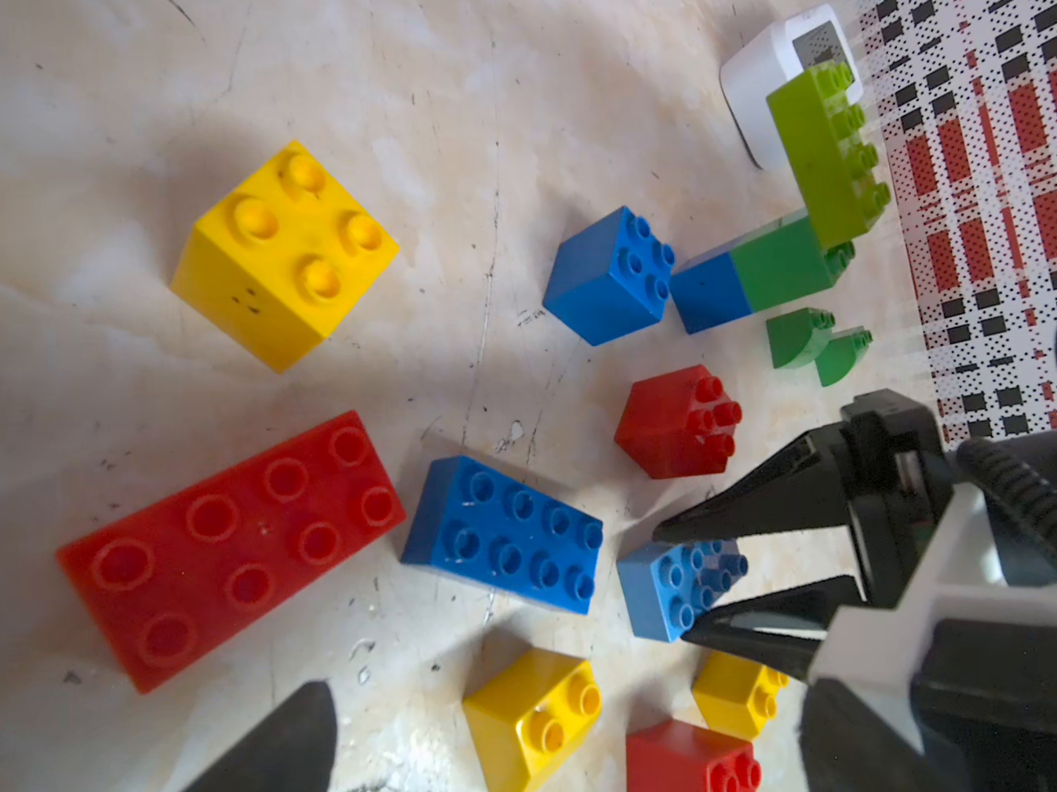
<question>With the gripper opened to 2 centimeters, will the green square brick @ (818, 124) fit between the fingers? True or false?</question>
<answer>false</answer>
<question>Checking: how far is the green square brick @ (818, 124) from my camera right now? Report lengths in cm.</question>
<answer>~20.7 centimeters</answer>
